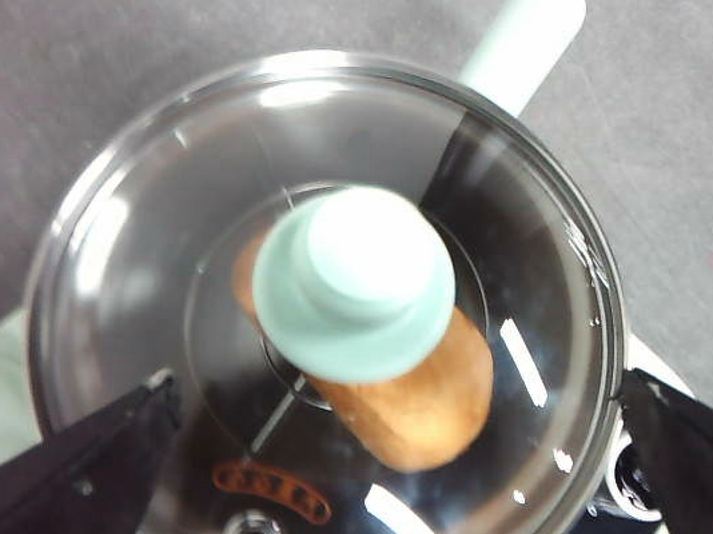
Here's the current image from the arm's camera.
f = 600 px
I want to know how far the tan-orange potato is from the camera. (Unit: millimeters) A rough figure will do. Format: JSON
Answer:
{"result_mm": 169}
With depth held fixed, what translation aligns the gripper with the tan-orange potato? (Unit: millimeters) A rough figure will do. Format: JSON Count right and up as positive.
Answer:
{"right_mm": 4, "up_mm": -27}
